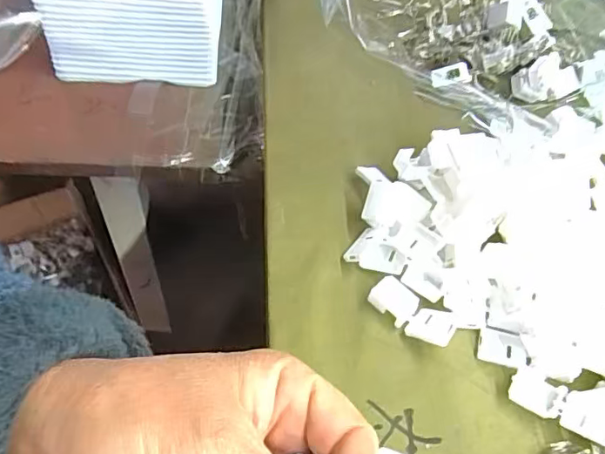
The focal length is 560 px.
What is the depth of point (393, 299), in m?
0.32
